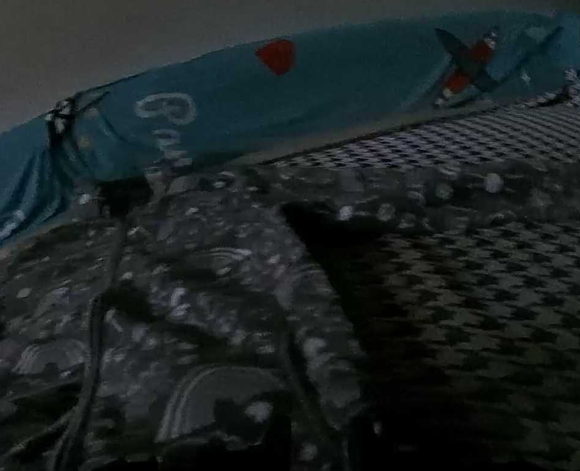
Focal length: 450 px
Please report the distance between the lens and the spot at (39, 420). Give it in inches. Close to 9.3 inches.
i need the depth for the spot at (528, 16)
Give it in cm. Its depth is about 75.2 centimeters.
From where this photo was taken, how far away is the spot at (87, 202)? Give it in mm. Somewhere near 540 millimeters.
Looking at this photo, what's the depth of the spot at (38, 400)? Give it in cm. About 25.2 centimeters from the camera.
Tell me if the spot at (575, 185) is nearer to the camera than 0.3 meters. no
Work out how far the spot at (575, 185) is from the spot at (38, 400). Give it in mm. Looks like 483 millimeters.
